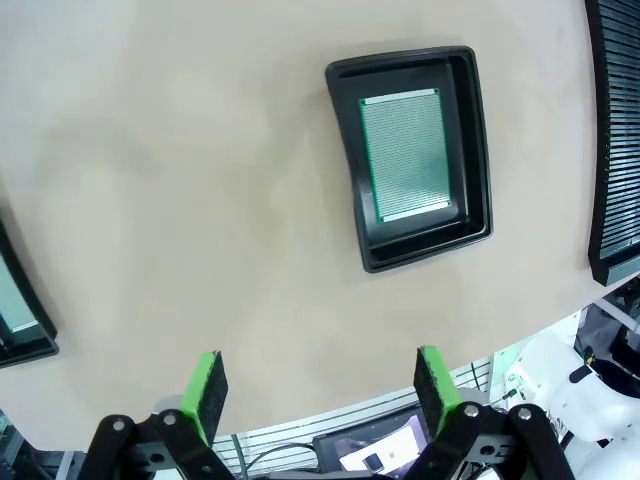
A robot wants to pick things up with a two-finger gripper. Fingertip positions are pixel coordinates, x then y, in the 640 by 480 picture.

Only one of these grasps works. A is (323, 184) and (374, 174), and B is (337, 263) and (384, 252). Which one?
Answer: A

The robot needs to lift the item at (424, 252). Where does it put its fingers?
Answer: [[318, 179], [374, 157]]

